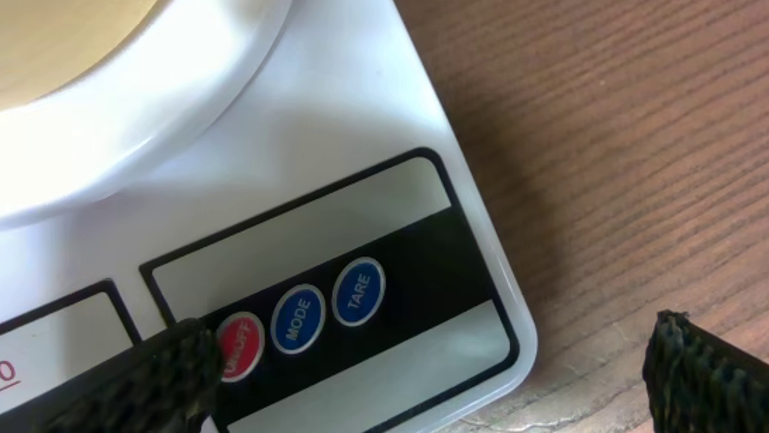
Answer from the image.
| alignment offset from the gripper's centerline to the white scale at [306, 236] (centimeters) | 3 to the left and 2 up |
